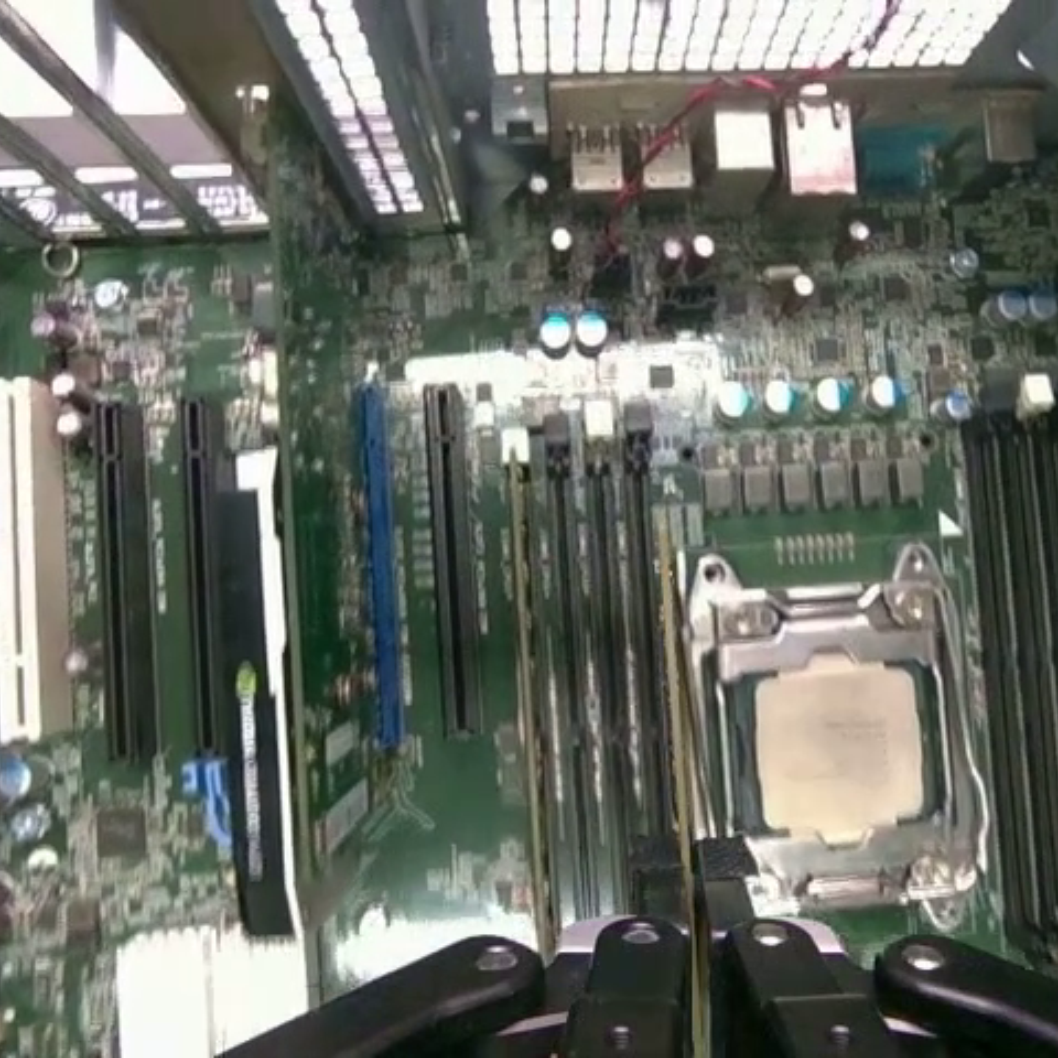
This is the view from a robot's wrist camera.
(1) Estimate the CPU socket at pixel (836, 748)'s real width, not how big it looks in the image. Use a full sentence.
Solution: The span of the CPU socket at pixel (836, 748) from edge to edge is 7.2 centimetres.
